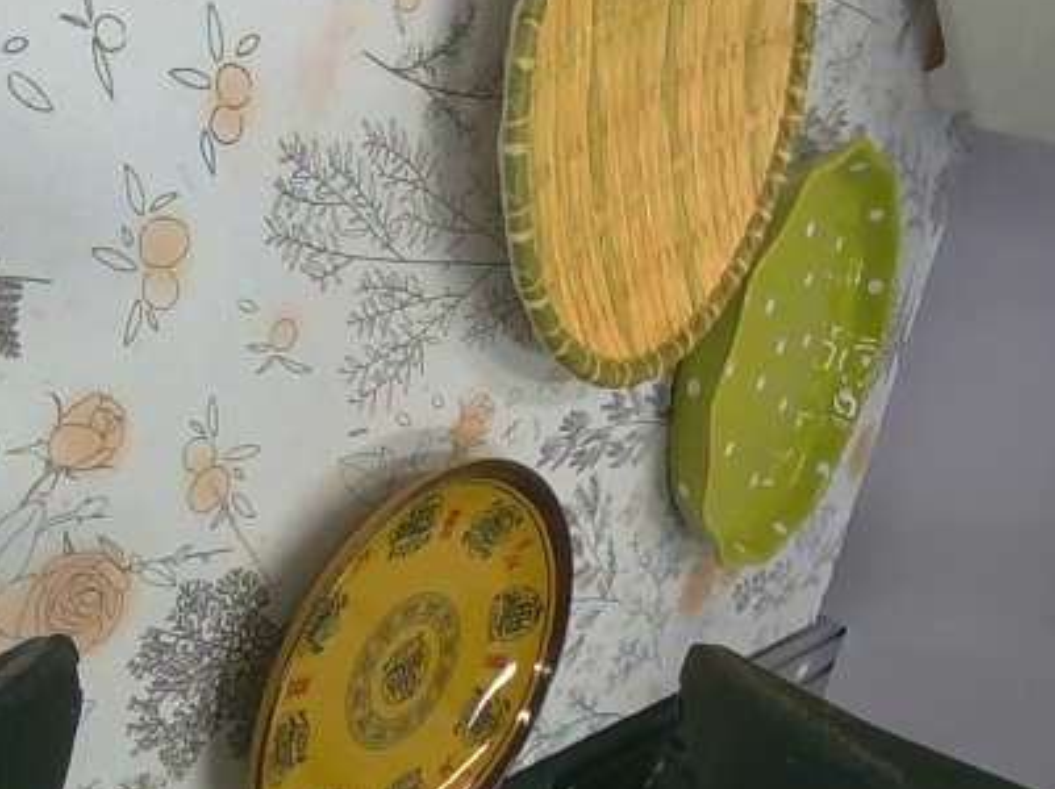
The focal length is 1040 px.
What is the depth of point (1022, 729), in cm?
68.3
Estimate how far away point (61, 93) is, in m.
0.19
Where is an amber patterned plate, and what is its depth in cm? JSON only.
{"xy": [422, 648], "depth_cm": 34.1}
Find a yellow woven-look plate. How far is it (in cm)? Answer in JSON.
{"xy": [666, 11], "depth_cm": 31.4}
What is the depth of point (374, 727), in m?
0.34
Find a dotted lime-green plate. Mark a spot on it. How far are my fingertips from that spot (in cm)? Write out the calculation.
Where the fingertips would meet: at (377, 666), depth: about 14.9 cm
Dotted lime-green plate: at (772, 387), depth: about 48.0 cm
Ahead = object depth - fingertip depth = 48.0 - 14.9 = 33.1 cm
Right of the fingertips: about 18.1 cm
Down from the fingertips: about -8.9 cm
Total distance = sqrt(ahead^2 + right^2 + down^2) = sqrt(33.1^2 + 18.1^2 + (-8.9)^2) = 38.8 cm
